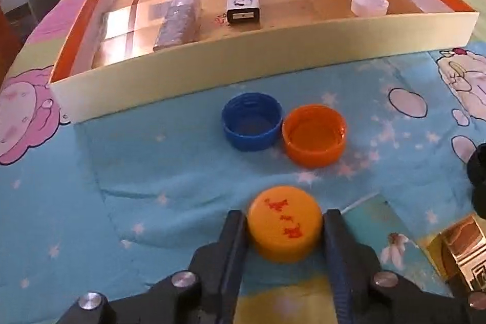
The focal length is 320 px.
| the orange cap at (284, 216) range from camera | 11.6 cm |
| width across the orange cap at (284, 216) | 2.7 cm |
